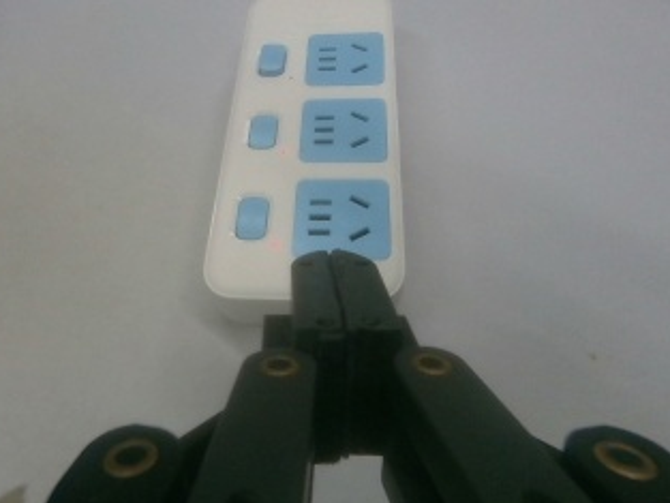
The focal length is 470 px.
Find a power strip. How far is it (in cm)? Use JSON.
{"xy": [309, 197], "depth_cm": 17.4}
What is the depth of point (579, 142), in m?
0.212
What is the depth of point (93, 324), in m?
0.191
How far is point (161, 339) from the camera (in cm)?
18.5
